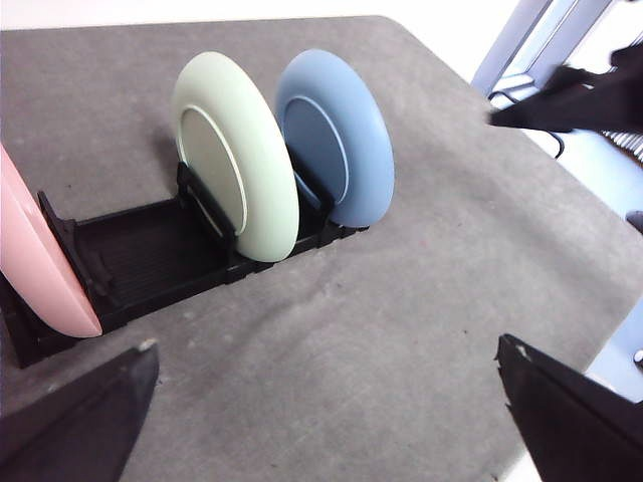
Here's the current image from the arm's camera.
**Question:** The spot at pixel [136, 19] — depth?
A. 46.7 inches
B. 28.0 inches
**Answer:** B

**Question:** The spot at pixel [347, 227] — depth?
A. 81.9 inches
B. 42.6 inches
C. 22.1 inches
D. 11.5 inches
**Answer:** C

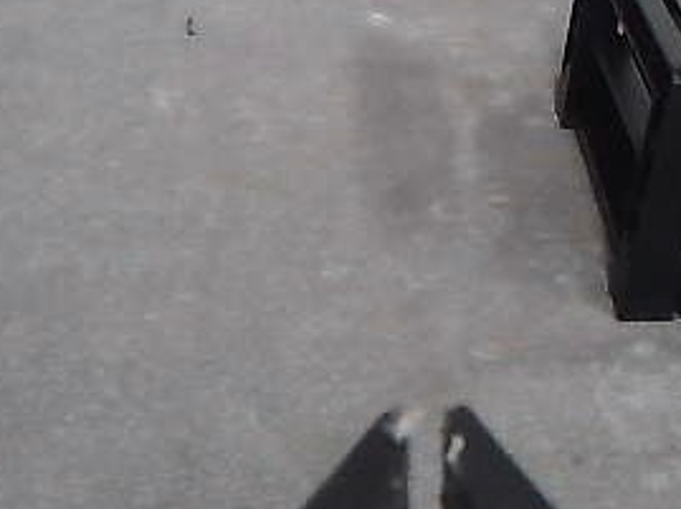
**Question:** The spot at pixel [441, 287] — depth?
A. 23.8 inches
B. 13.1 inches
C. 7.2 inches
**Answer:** B

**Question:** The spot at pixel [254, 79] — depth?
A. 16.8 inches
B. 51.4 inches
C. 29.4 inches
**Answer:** A

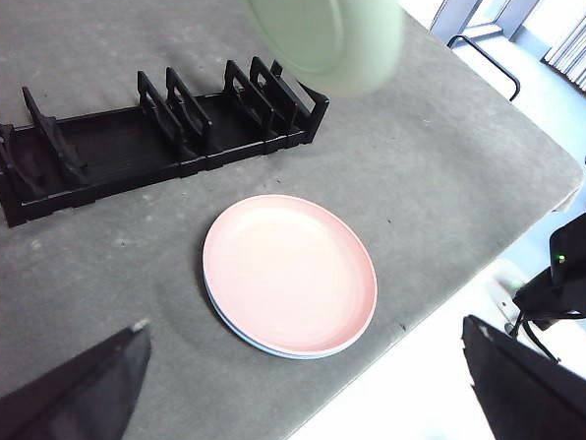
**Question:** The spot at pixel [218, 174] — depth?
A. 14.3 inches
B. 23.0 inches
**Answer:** B

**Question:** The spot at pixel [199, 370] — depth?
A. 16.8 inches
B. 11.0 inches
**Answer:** A

